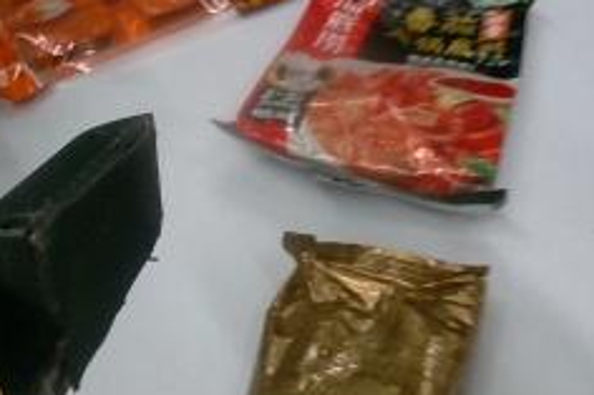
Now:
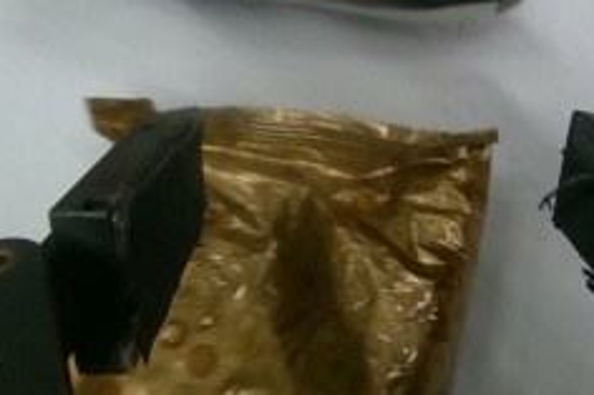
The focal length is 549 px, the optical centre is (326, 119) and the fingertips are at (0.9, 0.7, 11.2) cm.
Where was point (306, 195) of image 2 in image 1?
[392, 292]
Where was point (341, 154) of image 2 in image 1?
[409, 274]
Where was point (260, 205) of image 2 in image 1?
[367, 295]
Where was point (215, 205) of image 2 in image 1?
[342, 294]
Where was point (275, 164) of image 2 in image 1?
[374, 276]
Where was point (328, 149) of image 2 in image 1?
[403, 271]
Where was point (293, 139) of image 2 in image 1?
[385, 264]
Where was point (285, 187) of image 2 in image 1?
[381, 287]
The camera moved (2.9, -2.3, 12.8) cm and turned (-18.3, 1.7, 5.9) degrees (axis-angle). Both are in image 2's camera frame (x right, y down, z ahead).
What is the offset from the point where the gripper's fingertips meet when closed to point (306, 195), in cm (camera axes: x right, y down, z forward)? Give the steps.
Match in image 1: (392, 292)
Lens distortion: small
Without the rotation = (392, 292) rotated by (18.3, -1.7, -5.9) degrees = (381, 105)
Disparity in y = 105 - 195 = -90 px
Pixels from centre = 105 - 119 = -14 px
Depth = (focal length * move down - pixels from centre * move ahead) / disparity = (549 * (-2.3) - (-14) * 12.8) / (-90) = (-1262.7 - (-179.2)) / (-90) = -1083.5 / (-90) = 12.0 cm
Right of the camera = (x - centre x) * depth / focal length = (306 - 326) * 12.0 / 549 = -0.4 cm
Down from the camera = (y - centre y) * depth / focal length = (195 - 119) * 12.0 / 549 = 1.7 cm
Offset = (right, down, depth) - fingertips = (-0.4, 1.7, 12.0) - (0.9, 0.7, 11.2) = (-1.3, 1.0, 0.8) cm
If I closed now, would that point be between the fingertips? maybe
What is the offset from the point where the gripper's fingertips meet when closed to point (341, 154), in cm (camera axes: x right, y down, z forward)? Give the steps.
Match in image 1: (409, 274)
Lens distortion: small
Without the rotation = (409, 274) rotated by (18.3, -1.7, -5.9) degrees = (396, 87)
Disparity in y = 87 - 154 = -67 px
Pixels from centre = 87 - 119 = -32 px
Depth = (focal length * move down - pixels from centre * move ahead) / disparity = (549 * (-2.3) - (-32) * 12.8) / (-67) = (-1262.7 - (-409.6)) / (-67) = -853.1 / (-67) = 12.7 cm
Right of the camera = (x - centre x) * depth / focal length = (341 - 326) * 12.7 / 549 = 0.3 cm
Down from the camera = (y - centre y) * depth / focal length = (154 - 119) * 12.7 / 549 = 0.8 cm
Offset = (right, down, depth) - fingertips = (0.3, 0.8, 12.7) - (0.9, 0.7, 11.2) = (-0.6, 0.1, 1.5) cm
If I closed now, would that point be between the fingertips? maybe
